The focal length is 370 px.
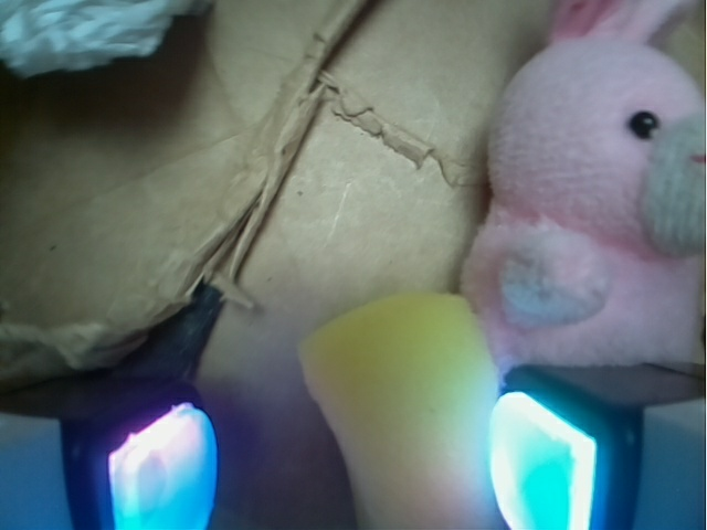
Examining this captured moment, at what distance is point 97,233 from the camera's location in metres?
0.08

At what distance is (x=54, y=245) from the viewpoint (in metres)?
0.08

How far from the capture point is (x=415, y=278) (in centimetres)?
7.7

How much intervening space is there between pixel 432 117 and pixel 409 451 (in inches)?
2.72

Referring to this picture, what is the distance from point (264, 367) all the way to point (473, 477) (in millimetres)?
48

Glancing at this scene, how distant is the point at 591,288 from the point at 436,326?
0.03 m

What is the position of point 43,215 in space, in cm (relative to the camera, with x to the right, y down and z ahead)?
(-6.7, -1.2, 7.8)

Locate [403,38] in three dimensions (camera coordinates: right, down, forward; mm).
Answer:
(15, -50, 76)

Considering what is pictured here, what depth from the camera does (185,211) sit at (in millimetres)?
76

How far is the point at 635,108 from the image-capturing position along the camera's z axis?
0.05 meters

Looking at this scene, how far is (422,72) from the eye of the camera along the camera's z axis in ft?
0.25

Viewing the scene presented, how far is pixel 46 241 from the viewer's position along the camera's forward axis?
0.256 feet

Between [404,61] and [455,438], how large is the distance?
79 mm

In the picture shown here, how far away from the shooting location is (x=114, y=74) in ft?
0.25

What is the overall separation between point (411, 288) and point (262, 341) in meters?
0.03

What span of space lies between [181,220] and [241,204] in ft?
0.05

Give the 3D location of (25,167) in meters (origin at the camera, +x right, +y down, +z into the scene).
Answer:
(-0.072, -0.024, 0.079)

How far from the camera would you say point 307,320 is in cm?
7.8
